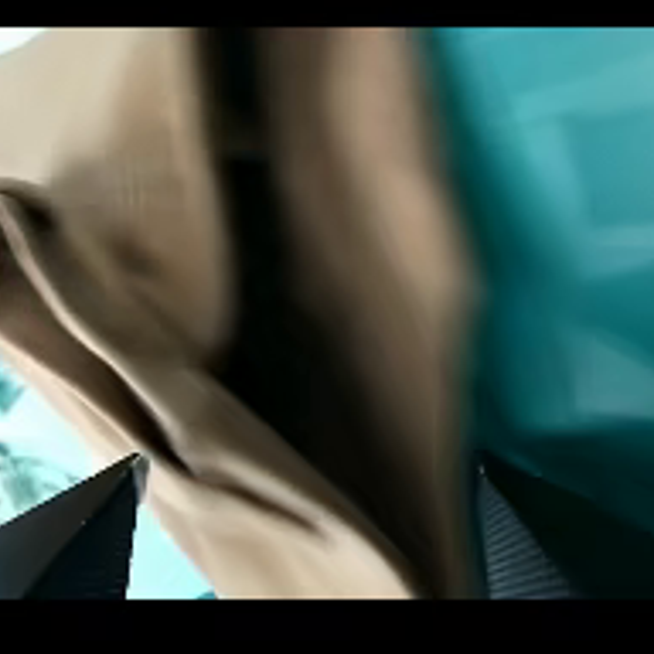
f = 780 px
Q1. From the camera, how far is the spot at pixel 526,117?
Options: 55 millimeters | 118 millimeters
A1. 118 millimeters

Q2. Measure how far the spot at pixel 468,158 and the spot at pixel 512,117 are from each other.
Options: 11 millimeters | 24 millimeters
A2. 11 millimeters

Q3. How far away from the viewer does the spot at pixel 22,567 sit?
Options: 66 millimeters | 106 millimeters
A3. 106 millimeters

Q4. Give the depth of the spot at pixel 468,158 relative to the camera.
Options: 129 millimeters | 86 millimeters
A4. 129 millimeters

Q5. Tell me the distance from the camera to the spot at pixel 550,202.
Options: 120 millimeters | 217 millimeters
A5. 120 millimeters

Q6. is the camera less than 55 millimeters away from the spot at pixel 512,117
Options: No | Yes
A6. No

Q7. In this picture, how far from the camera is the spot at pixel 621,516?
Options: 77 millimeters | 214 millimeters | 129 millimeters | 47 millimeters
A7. 129 millimeters

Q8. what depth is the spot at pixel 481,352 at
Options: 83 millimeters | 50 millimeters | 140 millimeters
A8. 140 millimeters

